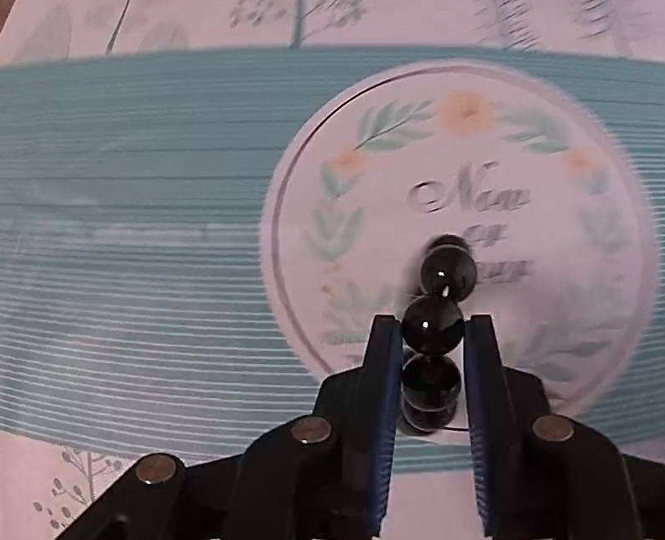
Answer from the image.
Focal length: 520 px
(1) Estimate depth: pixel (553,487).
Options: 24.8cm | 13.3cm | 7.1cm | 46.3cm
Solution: 7.1cm
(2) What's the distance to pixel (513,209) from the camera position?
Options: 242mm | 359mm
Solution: 242mm
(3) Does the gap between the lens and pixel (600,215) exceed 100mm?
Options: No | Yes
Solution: Yes
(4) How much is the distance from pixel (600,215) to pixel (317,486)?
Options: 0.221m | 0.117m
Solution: 0.221m
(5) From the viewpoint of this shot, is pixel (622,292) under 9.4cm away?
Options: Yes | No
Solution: No
